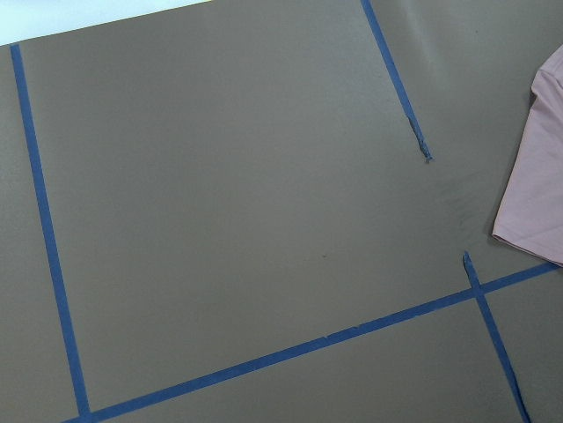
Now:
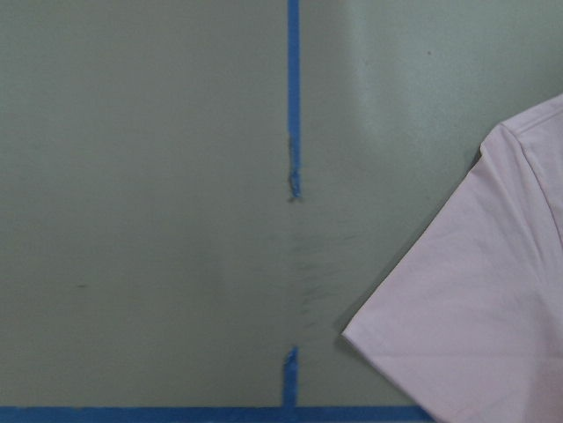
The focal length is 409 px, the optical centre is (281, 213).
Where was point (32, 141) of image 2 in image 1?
[250, 174]
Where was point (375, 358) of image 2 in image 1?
[514, 243]
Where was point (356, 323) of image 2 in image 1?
[498, 225]
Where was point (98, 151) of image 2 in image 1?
[295, 167]
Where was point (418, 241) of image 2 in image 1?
[514, 164]
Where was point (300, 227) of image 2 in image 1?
[440, 178]
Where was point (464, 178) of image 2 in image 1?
[528, 115]
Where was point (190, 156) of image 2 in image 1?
[354, 153]
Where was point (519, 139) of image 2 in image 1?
[555, 76]
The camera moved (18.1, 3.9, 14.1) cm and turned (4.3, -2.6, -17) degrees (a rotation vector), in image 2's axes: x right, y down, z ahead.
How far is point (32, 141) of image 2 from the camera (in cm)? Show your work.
Match in image 1: (250, 174)
Lens distortion: small
With the camera's turn undone = (250, 174) rotated by (-4.3, 2.6, 17) degrees = (277, 200)
Disparity in x = 277 − 32 = 245 px
Pixels from centre = 277 − 281 = -4 px
Depth = (focal length × move right − pixels from centre × move ahead) / disparity = (409 × 18.1 − (-4) × 14.1) / 245 = (7402.9 − (-56.4)) / 245 = 7459.3 / 245 = 30.4 cm
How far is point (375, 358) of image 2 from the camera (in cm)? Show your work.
Match in image 1: (514, 243)
Lens distortion: small
With the camera's turn undone = (514, 243) rotated by (-4.3, 2.6, 17) degrees = (518, 348)
Disparity in x = 518 − 375 = 143 px
Pixels from centre = 518 − 281 = 237 px
Depth = (focal length × move right − pixels from centre × move ahead) / disparity = (409 × 18.1 − 237 × 14.1) / 143 = (7402.9 − 3341.7) / 143 = 4061.2 / 143 = 28.4 cm
